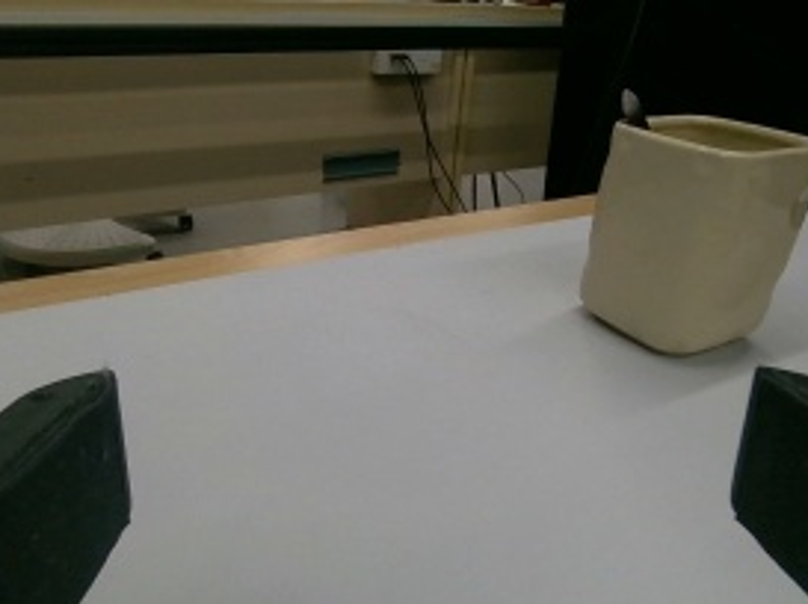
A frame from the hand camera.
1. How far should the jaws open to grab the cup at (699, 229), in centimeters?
10
